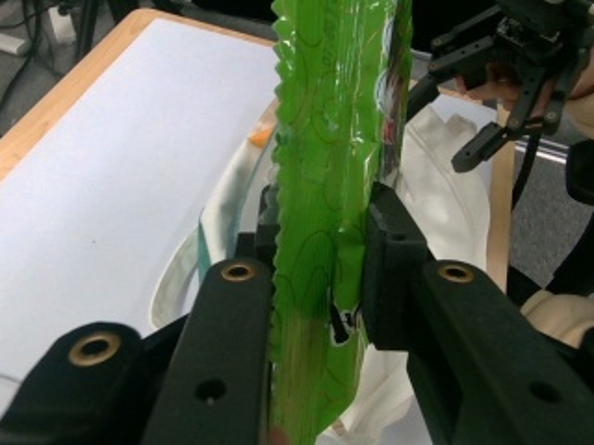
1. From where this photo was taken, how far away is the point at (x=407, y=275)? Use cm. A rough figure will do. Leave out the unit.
8
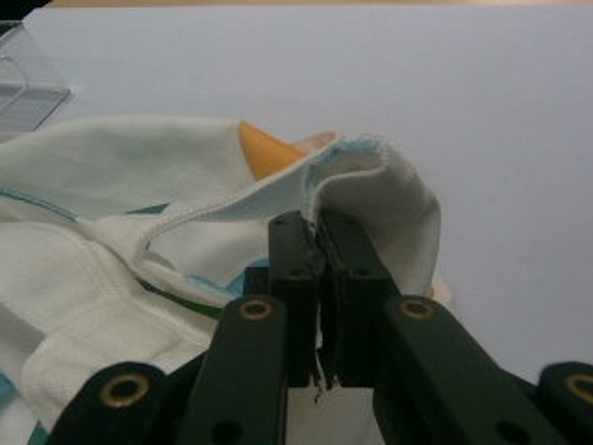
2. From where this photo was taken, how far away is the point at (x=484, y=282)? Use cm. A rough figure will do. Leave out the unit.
22
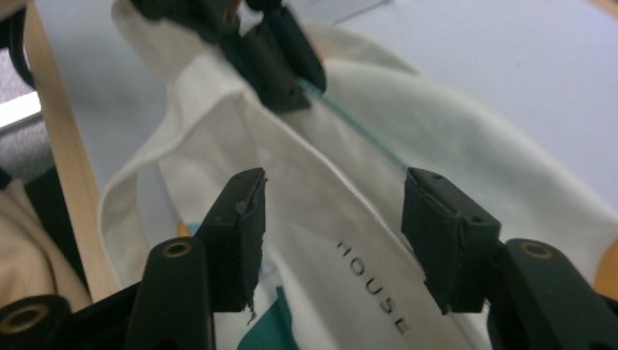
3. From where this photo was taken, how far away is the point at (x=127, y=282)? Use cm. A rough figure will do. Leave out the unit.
20
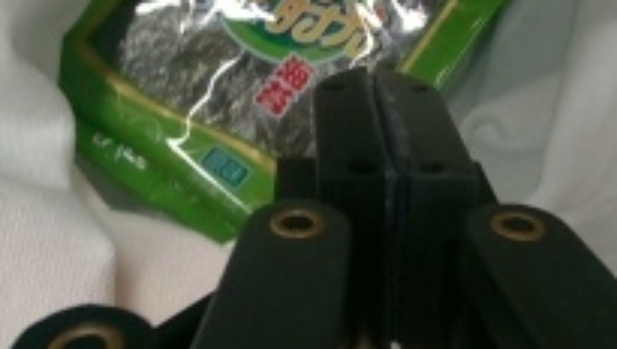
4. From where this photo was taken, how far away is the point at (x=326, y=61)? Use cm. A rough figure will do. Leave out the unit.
19
